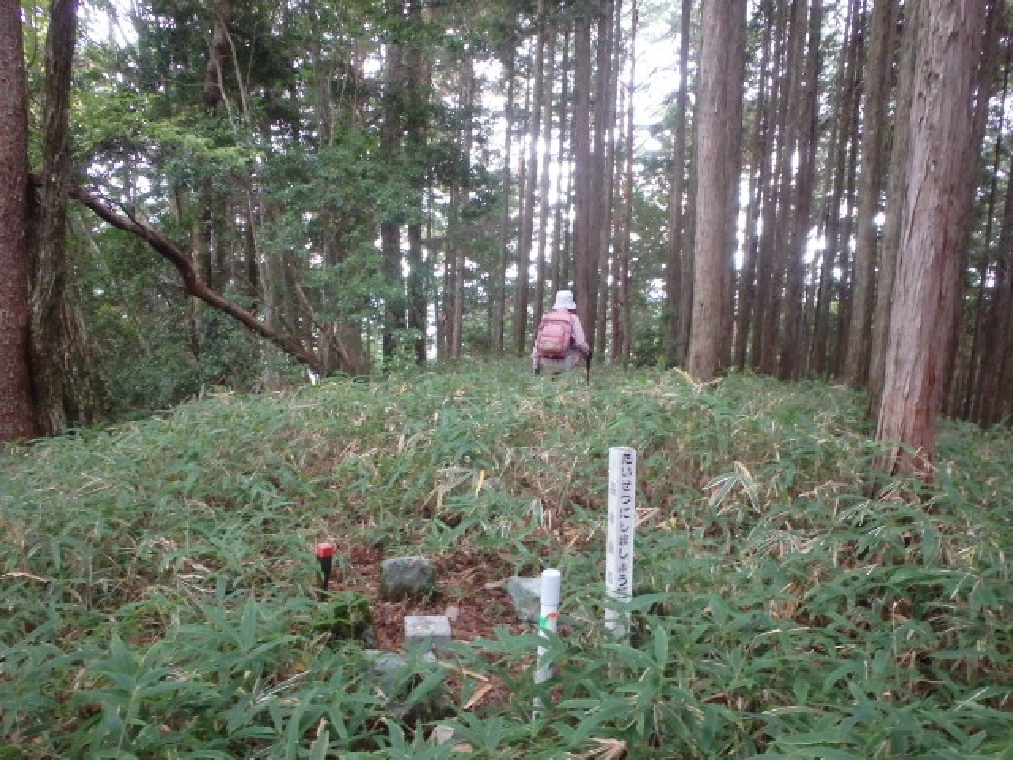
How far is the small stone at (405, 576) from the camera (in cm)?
320.0
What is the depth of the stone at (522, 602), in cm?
309.0
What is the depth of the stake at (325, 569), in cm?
316.6
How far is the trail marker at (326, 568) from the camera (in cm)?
316.6
